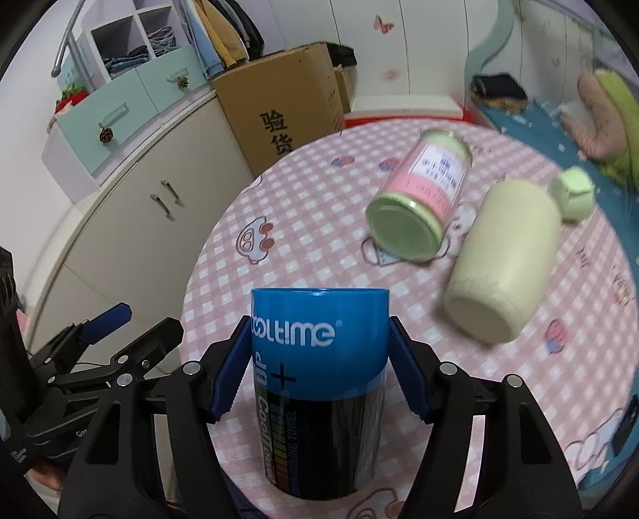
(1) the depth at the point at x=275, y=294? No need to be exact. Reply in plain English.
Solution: The point at x=275, y=294 appears at a camera distance of 9 centimeters.
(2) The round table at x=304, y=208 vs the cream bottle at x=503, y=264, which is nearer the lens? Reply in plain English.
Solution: Between the round table at x=304, y=208 and the cream bottle at x=503, y=264, the one more in the foreground is the cream bottle.
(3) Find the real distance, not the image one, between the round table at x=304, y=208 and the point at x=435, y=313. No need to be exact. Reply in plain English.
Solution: Measured in 3D, the distance from the round table at x=304, y=208 to the point at x=435, y=313 is 18 centimeters.
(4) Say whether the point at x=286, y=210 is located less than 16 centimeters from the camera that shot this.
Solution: no
